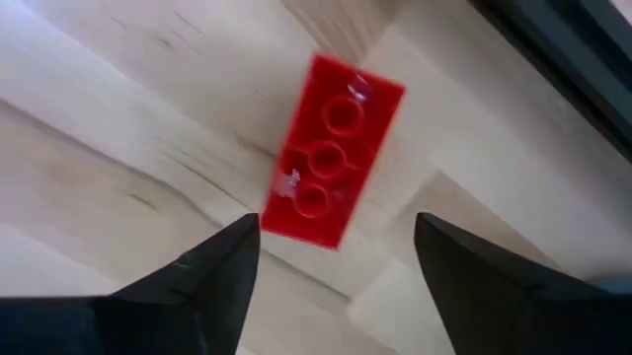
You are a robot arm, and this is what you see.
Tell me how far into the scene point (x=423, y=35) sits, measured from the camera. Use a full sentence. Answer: The estimated depth of point (x=423, y=35) from the camera is 12.1 cm.
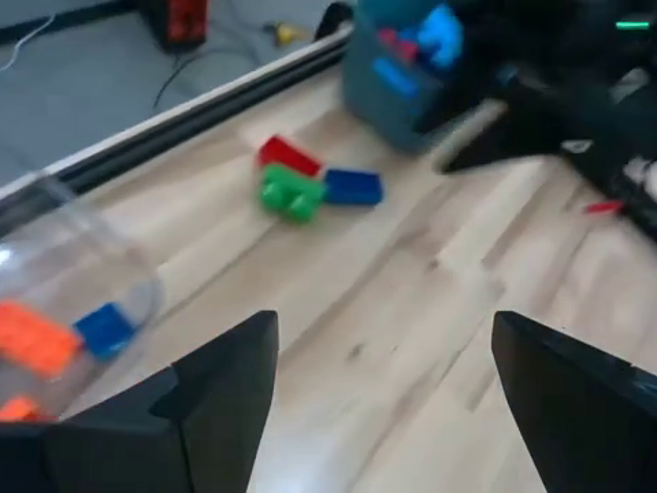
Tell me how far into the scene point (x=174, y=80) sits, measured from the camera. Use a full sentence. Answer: The estimated depth of point (x=174, y=80) from the camera is 159.2 cm.
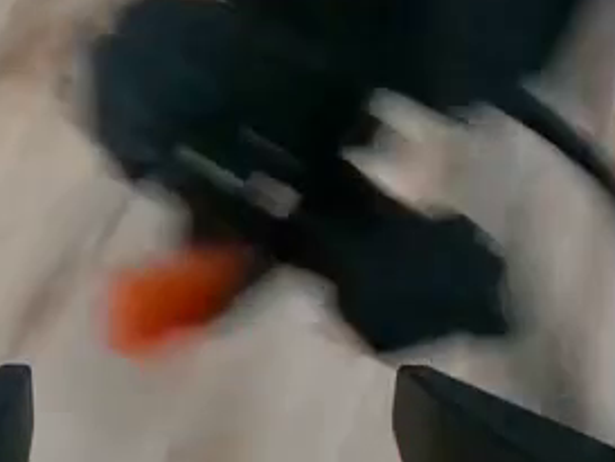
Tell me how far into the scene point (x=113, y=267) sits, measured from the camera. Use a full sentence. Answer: The estimated depth of point (x=113, y=267) from the camera is 42.8 cm.
